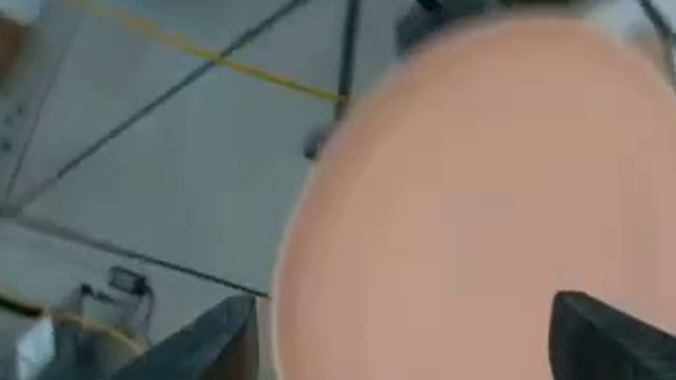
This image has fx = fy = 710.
Prompt: does the peach plate at <501, 244> sit further than 10 cm away from the lens
(yes/no)
Response: Yes

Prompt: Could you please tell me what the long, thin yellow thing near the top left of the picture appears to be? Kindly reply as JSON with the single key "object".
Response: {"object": "cable"}

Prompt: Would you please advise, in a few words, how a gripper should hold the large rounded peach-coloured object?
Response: Grip it gently by the rim

Prompt: which one closer to camera, the point at <161, 121> or the point at <308, 345>?
Response: The point at <308, 345>

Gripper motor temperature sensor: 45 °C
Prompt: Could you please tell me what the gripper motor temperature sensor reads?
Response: The gripper motor temperature sensor reads 45 °C.

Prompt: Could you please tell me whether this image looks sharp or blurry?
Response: Rather blurry

